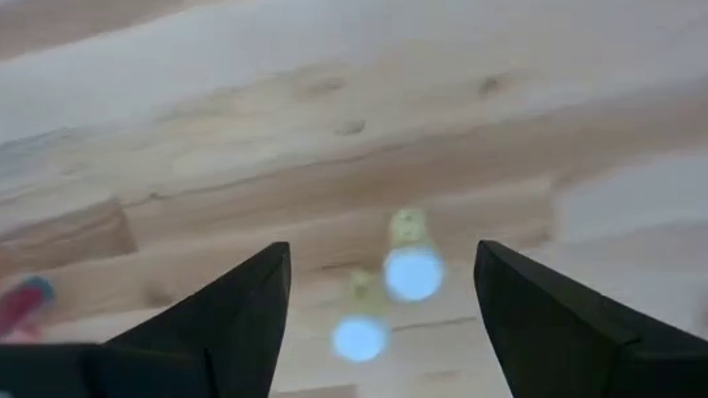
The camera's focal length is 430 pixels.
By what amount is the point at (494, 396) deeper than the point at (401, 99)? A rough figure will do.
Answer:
73 millimeters.
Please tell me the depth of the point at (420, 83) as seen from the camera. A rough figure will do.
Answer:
232 millimeters.
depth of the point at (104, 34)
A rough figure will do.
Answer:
230 millimeters.
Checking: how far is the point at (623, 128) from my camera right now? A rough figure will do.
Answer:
234 millimeters.
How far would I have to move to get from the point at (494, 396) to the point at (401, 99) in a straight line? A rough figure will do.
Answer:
222 millimeters.
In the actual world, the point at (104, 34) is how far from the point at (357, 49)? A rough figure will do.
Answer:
143 millimeters.
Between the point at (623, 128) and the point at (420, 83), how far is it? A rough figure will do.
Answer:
114 millimeters.
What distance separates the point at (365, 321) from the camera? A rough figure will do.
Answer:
215 millimeters.
